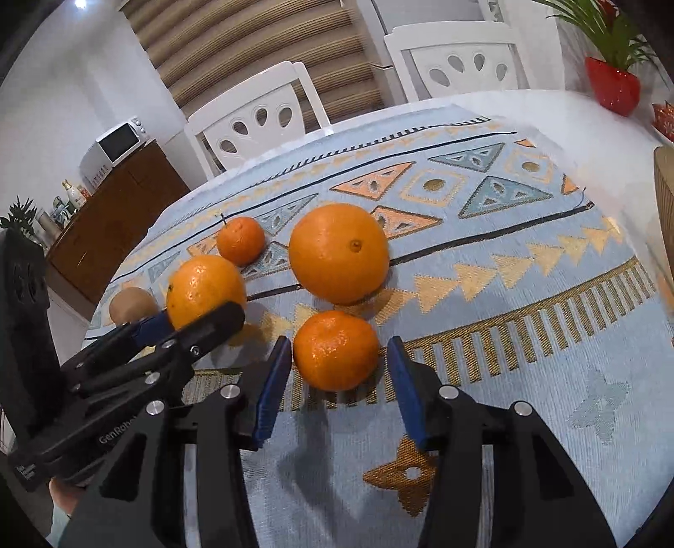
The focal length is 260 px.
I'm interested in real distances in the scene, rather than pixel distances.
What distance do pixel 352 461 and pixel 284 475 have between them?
0.039 meters

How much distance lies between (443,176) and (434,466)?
0.209 metres

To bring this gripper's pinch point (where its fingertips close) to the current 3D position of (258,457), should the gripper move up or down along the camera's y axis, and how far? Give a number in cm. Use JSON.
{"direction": "down", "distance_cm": 6.5}

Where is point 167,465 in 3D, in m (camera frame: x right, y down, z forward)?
(-0.047, 0.052, 0.047)

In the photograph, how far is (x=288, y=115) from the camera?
570mm

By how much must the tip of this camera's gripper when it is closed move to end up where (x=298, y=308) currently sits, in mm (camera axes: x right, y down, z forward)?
(-27, -16, 45)

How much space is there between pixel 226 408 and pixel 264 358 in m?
0.092

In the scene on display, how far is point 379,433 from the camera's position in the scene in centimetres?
10.8

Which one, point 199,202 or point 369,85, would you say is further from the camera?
point 369,85

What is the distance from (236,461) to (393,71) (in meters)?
1.140

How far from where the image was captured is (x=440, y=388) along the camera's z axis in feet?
0.254

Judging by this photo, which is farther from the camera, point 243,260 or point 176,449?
point 243,260

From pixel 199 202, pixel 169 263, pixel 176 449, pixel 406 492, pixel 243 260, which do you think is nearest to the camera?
pixel 176 449

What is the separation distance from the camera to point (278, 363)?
10.0 centimetres

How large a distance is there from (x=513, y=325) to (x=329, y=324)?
0.316ft

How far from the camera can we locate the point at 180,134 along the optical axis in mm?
1430

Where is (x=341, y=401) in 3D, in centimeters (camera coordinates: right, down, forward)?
(0.2, 6.4, 12.5)

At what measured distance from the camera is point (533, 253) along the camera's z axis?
12.9 cm

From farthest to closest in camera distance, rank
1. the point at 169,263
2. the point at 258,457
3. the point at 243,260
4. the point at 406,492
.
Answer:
the point at 169,263
the point at 243,260
the point at 258,457
the point at 406,492

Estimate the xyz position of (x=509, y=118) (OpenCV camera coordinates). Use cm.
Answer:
(24.5, -22.7, 25.7)

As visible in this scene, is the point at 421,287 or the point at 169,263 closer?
the point at 421,287

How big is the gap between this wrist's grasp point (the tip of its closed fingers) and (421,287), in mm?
62

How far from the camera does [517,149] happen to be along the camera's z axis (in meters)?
0.187

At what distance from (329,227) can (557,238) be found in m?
0.151

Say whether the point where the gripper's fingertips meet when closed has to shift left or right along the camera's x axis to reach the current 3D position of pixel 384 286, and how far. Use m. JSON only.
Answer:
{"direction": "right", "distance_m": 0.029}

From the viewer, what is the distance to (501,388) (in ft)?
0.320

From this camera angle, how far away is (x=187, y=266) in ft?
0.451
